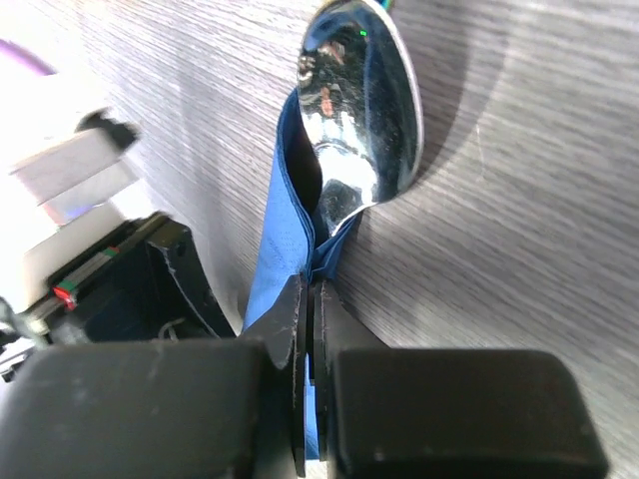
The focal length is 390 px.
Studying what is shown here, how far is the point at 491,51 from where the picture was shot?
0.084 m

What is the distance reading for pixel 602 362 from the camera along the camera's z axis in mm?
93

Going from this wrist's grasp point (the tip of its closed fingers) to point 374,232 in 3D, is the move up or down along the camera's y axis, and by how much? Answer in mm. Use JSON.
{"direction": "up", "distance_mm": 20}

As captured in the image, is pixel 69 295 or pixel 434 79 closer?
pixel 434 79

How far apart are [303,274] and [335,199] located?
0.031 meters

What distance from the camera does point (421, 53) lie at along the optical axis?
0.096 m

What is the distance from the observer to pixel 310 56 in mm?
104

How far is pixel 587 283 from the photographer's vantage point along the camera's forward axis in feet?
0.290

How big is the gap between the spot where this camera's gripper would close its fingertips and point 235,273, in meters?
0.091

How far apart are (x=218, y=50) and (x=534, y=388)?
0.538 feet

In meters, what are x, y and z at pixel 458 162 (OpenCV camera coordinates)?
(0.035, -0.020, 0.100)

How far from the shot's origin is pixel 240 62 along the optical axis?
0.491 feet

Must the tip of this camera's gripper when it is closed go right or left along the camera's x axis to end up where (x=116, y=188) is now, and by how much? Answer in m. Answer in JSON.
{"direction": "left", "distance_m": 0.072}

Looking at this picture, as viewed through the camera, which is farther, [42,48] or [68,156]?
[42,48]

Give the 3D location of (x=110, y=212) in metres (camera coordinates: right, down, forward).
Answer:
(-0.097, -0.012, 0.180)

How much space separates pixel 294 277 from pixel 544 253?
0.264ft

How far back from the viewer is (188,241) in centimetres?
19.4

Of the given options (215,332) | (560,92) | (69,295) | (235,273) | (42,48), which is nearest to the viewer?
(560,92)

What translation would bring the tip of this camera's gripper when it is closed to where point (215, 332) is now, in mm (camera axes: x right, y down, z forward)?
(-53, 31, 56)

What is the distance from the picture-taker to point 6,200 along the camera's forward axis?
131 mm

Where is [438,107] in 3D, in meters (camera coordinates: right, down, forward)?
(0.030, -0.033, 0.098)

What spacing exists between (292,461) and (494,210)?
74mm

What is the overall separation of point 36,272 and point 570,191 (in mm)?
181

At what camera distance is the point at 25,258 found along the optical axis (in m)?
0.147

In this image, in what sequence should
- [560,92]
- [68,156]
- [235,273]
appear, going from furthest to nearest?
[235,273]
[68,156]
[560,92]

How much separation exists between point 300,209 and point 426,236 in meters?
0.043
